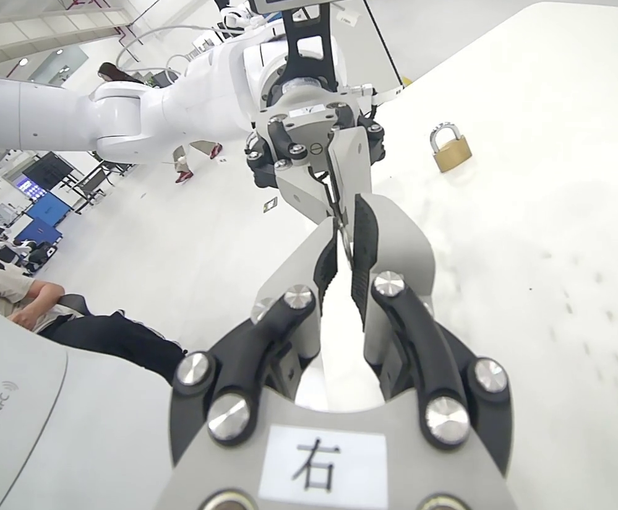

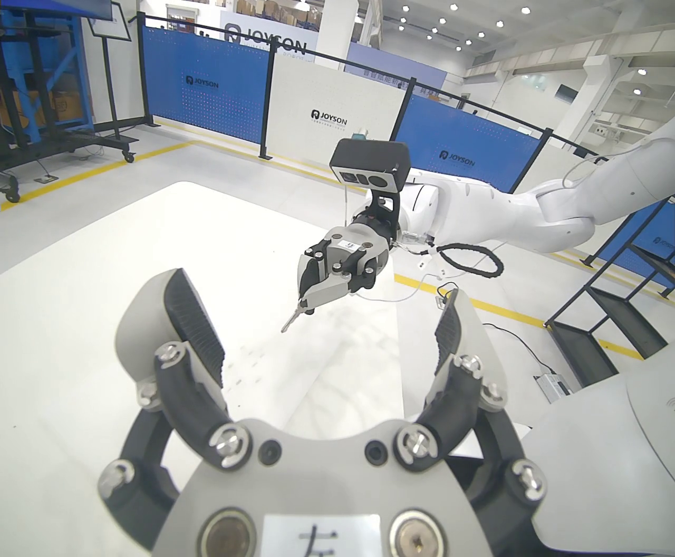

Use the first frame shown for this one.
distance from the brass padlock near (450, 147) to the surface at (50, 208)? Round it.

Approx. 668 cm.

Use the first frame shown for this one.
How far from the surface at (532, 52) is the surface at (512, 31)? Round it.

Approx. 11 cm.

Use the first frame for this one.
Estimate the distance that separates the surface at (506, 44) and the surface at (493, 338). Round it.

Approx. 52 cm.

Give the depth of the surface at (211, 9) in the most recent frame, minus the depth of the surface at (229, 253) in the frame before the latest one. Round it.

124 cm.

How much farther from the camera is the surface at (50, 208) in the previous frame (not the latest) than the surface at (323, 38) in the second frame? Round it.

107 cm.

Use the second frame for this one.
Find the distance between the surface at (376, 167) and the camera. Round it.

Approx. 21 cm.

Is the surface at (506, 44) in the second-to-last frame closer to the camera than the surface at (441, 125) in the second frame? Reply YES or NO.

YES.

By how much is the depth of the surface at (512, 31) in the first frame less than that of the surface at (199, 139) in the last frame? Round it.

257 cm.

